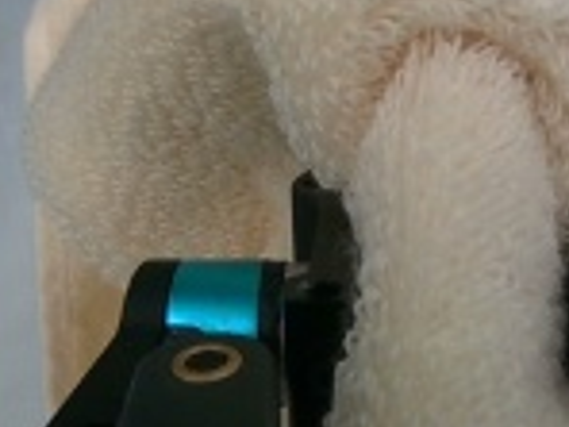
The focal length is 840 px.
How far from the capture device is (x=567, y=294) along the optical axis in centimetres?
9.0

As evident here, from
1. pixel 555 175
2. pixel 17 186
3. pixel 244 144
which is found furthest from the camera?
pixel 17 186

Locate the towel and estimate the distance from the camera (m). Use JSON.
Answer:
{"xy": [463, 313], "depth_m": 0.082}

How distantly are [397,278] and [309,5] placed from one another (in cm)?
3.6

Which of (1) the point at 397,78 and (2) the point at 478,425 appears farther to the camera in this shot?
(1) the point at 397,78

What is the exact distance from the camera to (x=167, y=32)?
11.2 cm

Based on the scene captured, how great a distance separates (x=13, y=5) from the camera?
0.387 meters

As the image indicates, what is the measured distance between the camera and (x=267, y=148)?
11.8cm

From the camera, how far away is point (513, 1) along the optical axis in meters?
0.095

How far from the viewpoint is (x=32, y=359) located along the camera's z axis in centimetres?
27.4

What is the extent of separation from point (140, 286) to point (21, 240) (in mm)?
234

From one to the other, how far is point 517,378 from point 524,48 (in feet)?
0.130

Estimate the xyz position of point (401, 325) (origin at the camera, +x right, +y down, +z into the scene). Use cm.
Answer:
(1.2, 1.1, 8.2)

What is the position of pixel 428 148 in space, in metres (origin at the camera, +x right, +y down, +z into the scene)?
(0.016, -0.007, 0.091)

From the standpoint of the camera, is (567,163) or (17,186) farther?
(17,186)

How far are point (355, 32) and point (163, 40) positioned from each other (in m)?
0.029

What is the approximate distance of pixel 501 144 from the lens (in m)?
0.092

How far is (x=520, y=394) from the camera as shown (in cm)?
7.9
